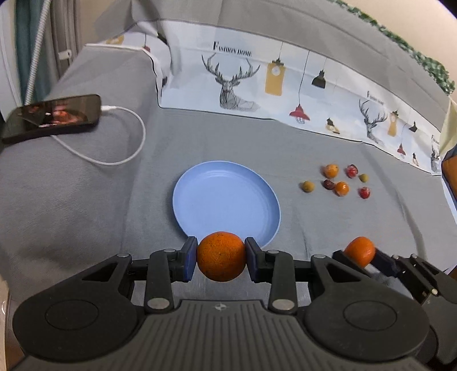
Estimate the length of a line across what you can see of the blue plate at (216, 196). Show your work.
Actual span ≈ 20.1 cm
Edges: (172, 198), (279, 206)
Span in pixels = √((279 − 172)² + (206 − 198)²) = 107 px
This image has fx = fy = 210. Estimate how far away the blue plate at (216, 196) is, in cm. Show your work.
Depth = focal length × actual span ÷ span in pixels = 210 × 20.1 ÷ 107 = 39.4 cm
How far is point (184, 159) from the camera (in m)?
0.451
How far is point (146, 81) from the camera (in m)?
0.397
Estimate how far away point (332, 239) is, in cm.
40.4
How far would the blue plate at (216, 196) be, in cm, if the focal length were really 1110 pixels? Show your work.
Depth = focal length × actual span ÷ span in pixels = 1110 × 20.1 ÷ 107 = 208.5 cm
